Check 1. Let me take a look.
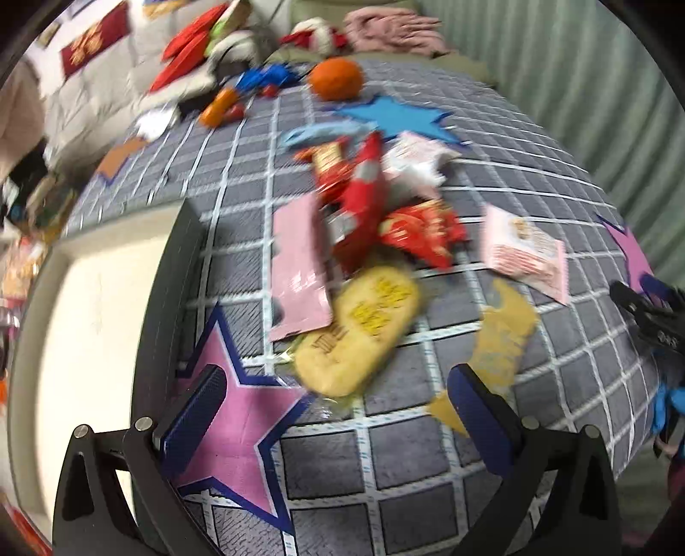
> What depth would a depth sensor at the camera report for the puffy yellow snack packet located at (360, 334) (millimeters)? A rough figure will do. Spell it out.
one hundred twenty-five millimetres
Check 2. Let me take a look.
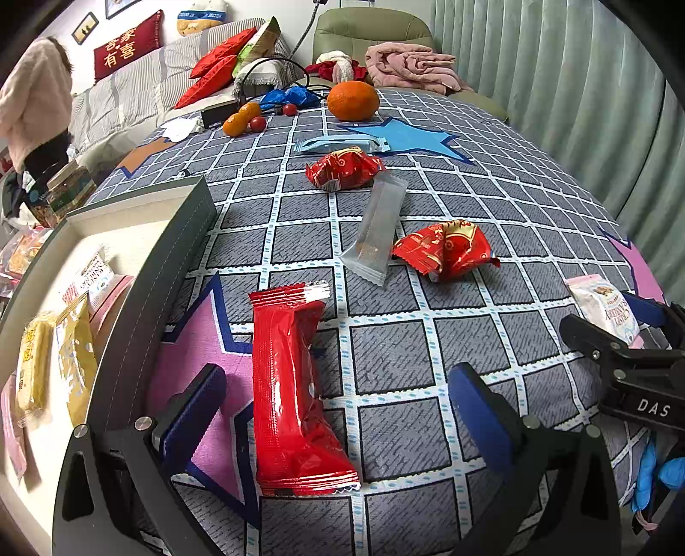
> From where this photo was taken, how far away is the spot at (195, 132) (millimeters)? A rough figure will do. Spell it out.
three hundred thirty-six millimetres
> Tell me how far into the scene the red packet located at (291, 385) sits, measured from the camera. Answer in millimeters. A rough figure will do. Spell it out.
eighty-nine millimetres
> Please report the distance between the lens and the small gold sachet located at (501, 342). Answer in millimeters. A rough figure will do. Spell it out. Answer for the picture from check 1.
one hundred thirty-one millimetres
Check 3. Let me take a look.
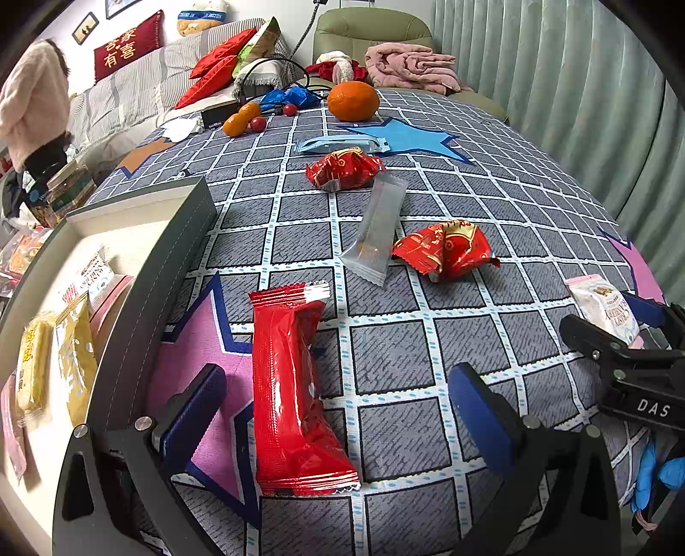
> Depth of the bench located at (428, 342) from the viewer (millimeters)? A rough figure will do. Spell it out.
one hundred twenty millimetres
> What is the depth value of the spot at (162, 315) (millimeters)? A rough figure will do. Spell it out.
one hundred twenty-one millimetres
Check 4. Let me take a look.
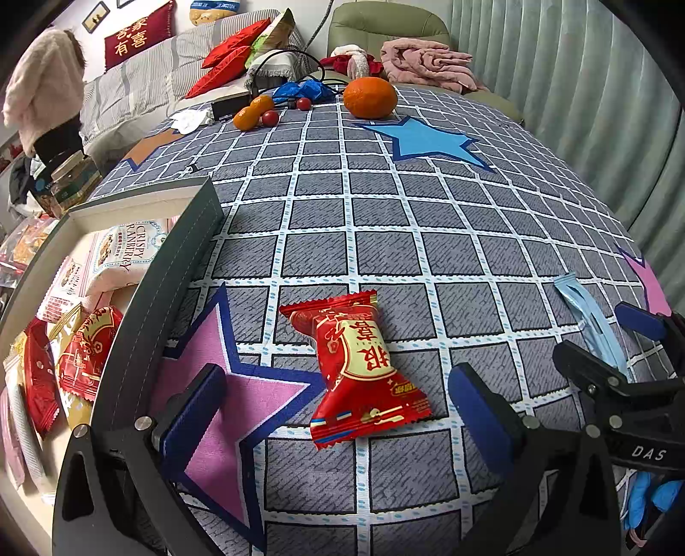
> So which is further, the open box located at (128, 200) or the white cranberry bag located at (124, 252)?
the open box
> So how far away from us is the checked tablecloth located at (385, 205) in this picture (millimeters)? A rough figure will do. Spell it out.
one hundred seventy-eight millimetres
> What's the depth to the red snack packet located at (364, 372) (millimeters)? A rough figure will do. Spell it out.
eighty-four millimetres
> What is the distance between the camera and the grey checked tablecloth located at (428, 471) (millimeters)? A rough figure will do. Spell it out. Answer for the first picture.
one hundred two millimetres
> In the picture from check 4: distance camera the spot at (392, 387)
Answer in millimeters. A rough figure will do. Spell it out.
eighty-seven millimetres
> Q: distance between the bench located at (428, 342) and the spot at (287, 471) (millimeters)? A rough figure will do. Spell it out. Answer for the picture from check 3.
eighty-five millimetres
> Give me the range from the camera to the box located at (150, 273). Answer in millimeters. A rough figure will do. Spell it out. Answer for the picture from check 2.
one hundred nine millimetres
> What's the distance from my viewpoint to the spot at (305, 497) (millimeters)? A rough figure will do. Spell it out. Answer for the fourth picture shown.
seventy-nine millimetres
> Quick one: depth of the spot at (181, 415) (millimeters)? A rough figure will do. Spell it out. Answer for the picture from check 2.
sixty-six millimetres
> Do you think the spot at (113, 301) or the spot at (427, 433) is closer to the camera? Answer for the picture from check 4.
the spot at (427, 433)
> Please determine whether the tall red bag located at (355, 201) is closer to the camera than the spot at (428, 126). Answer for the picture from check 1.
yes
